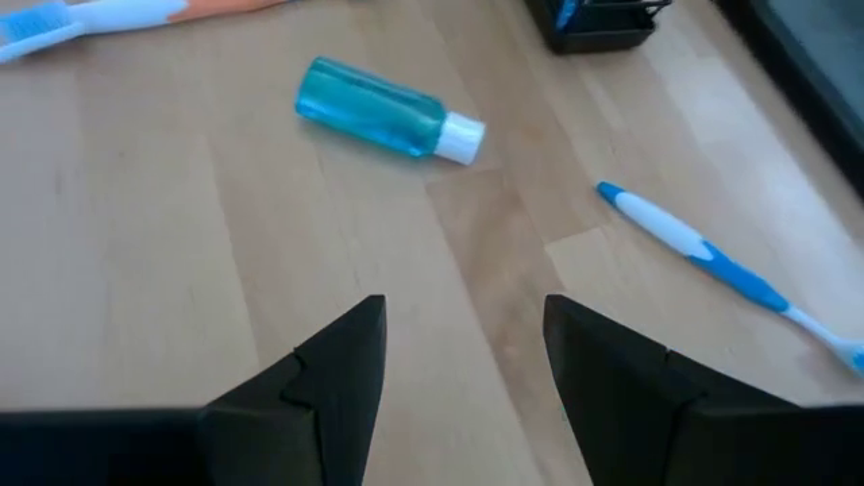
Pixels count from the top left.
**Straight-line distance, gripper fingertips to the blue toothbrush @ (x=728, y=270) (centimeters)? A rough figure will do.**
19 cm

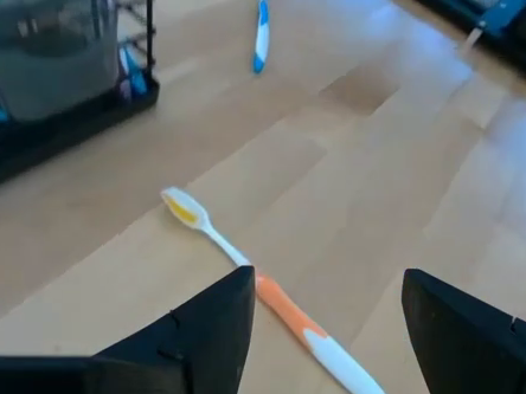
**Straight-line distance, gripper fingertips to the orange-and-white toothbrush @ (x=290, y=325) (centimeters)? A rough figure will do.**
11 cm

